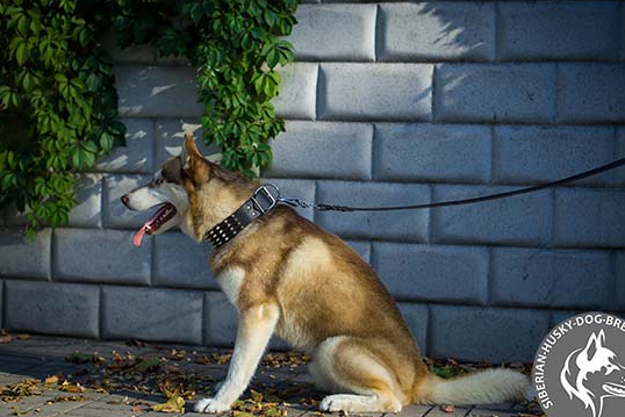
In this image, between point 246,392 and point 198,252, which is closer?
point 246,392

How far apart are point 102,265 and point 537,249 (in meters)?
3.01

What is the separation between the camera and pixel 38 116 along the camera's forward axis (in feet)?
26.1

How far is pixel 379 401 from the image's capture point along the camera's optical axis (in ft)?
19.6

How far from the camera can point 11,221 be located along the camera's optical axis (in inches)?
331

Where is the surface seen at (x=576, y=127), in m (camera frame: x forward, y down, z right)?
(7.33, -0.51, 1.66)

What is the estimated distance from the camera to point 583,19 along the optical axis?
23.7ft

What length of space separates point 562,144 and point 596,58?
1.87ft

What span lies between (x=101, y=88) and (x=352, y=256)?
2617 millimetres

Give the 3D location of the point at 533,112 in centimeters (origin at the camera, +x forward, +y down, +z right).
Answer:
(738, -61, 140)

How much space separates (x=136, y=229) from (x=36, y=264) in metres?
0.82

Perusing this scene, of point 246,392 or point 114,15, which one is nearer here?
point 246,392

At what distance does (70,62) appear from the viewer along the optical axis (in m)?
8.03

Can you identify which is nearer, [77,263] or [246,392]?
[246,392]

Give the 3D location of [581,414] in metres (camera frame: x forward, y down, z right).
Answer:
(5.66, 1.00, 1.30)

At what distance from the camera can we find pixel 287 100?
25.7 feet

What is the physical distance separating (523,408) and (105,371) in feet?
8.42

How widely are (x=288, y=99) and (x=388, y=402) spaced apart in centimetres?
259

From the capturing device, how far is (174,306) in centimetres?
809

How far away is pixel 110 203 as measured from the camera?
8.17 m

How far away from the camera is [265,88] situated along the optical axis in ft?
25.3
